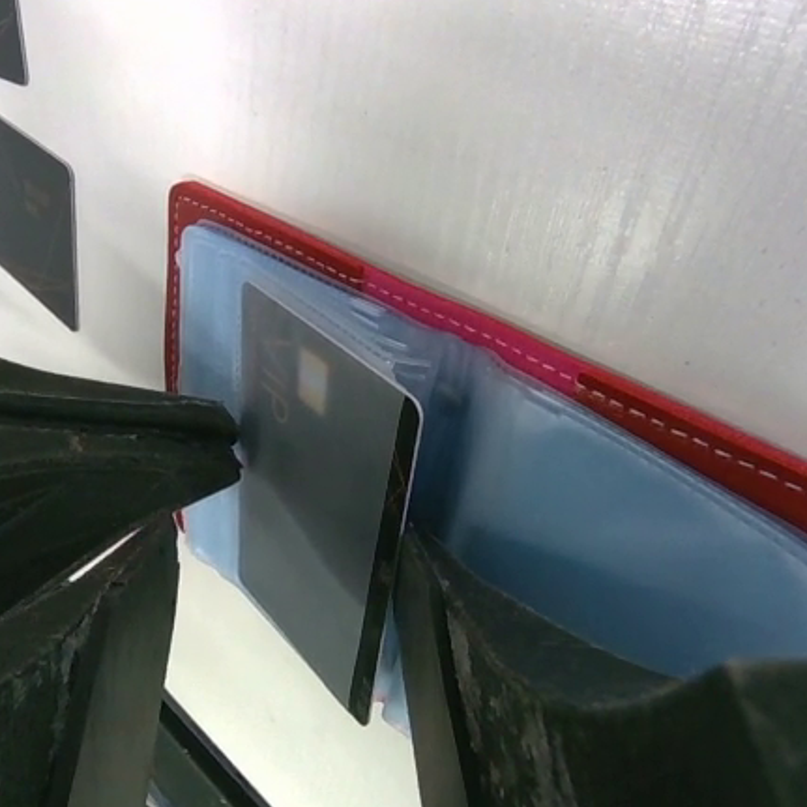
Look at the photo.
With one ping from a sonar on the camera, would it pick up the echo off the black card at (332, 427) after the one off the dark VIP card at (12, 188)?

No

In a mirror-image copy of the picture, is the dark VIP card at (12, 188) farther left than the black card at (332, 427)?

No

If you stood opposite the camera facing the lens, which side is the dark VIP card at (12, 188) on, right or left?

Right

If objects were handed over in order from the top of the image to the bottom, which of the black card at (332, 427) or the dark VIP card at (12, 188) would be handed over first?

The dark VIP card

